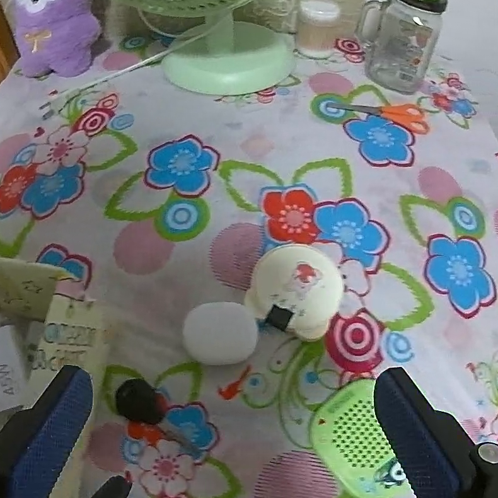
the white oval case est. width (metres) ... 0.056
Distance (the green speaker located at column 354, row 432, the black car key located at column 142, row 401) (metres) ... 0.155
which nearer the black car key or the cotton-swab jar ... black car key
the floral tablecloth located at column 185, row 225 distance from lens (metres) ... 0.344
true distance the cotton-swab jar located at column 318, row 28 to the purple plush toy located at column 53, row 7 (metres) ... 0.349
